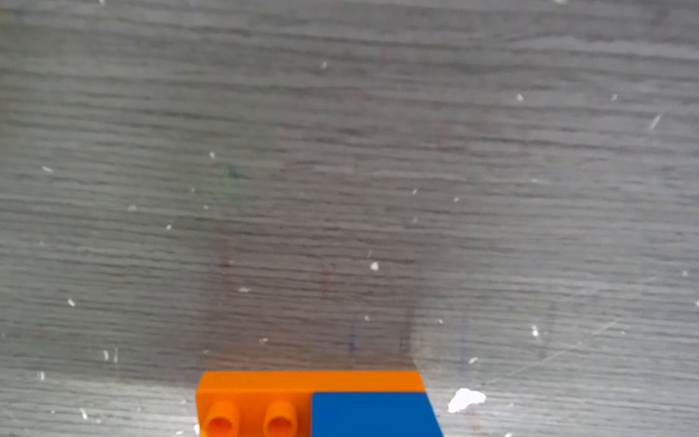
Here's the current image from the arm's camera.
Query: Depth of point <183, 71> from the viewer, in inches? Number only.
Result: 3.7
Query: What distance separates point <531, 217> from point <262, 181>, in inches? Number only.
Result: 2.7
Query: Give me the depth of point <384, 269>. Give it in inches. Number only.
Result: 4.2
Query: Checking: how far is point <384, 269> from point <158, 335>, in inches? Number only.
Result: 2.6
